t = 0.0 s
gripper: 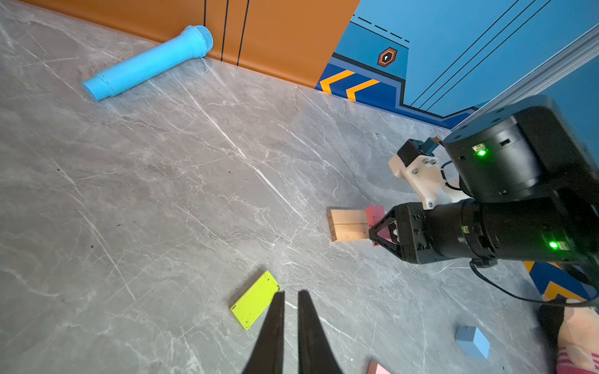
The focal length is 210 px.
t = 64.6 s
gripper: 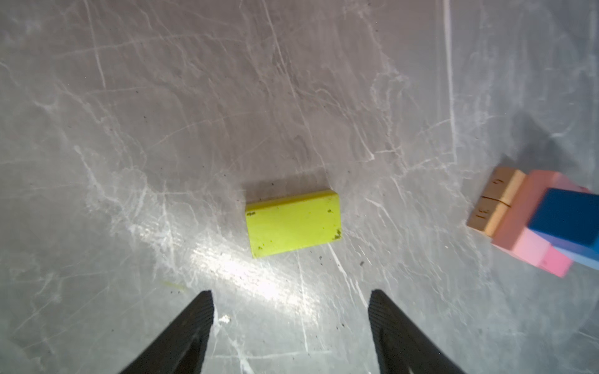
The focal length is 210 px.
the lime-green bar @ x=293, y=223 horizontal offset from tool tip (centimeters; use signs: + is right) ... 0.2
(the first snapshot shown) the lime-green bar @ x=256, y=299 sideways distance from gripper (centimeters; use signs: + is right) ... -4.2
